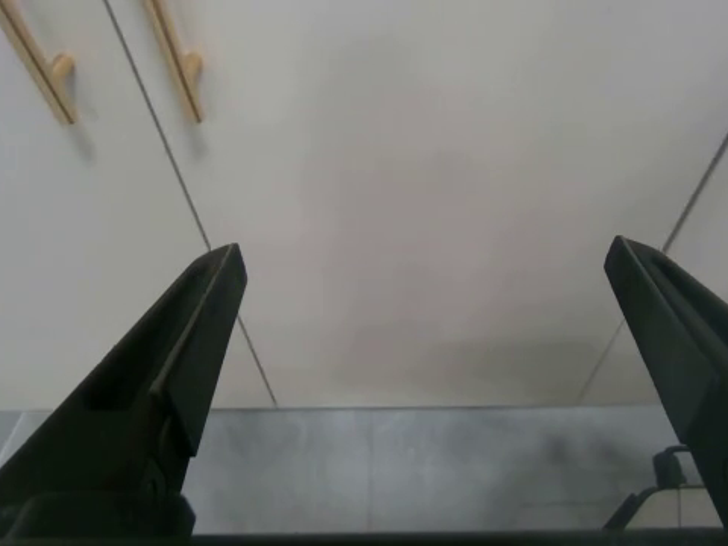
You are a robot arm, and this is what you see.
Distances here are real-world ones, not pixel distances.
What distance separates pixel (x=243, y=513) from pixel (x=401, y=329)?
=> 43.1cm
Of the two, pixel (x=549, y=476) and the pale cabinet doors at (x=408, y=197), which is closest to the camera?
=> the pale cabinet doors at (x=408, y=197)
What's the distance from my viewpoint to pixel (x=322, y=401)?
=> 71.6cm
